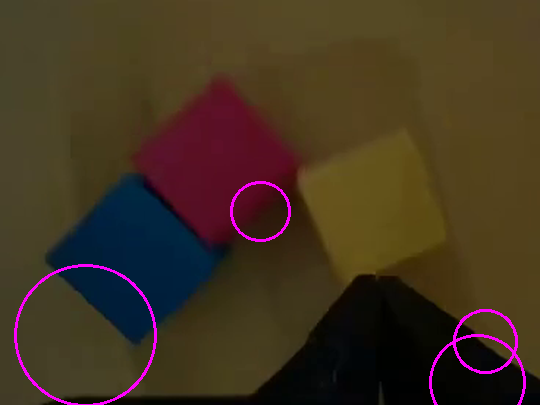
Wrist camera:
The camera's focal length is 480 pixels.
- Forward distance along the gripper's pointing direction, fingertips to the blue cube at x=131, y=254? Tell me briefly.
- 0.9 cm more.
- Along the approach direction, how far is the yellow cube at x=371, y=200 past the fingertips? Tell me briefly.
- The yellow cube at x=371, y=200 is 1.5 cm ahead.
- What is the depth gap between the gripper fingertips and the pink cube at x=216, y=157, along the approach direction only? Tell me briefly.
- That'd be 1.9 cm.
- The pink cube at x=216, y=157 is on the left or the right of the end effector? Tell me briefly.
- Left.
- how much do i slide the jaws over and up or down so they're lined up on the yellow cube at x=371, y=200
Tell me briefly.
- Adjust 0.1 cm to the left and 1.7 cm up.
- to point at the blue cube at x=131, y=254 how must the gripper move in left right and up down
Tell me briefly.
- You'd go 5.9 cm to the left and 0.6 cm up.
